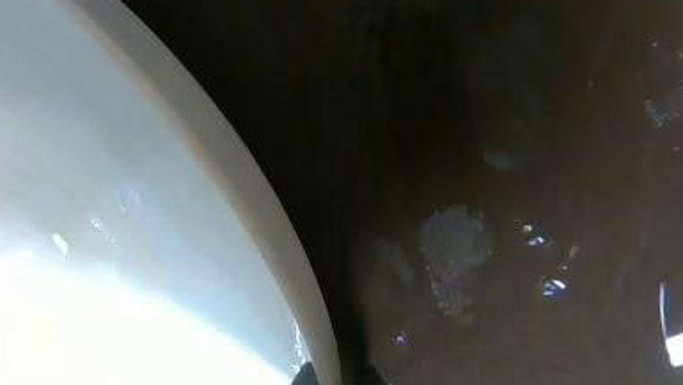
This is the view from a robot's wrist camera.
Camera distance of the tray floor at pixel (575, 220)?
0.077 m
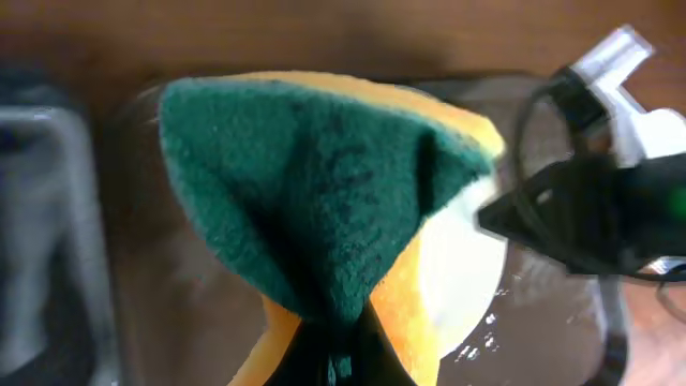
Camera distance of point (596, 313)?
0.333 m
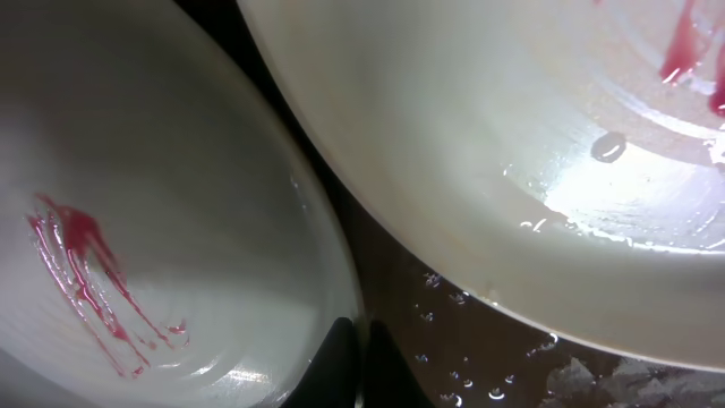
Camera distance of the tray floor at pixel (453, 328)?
0.109 m
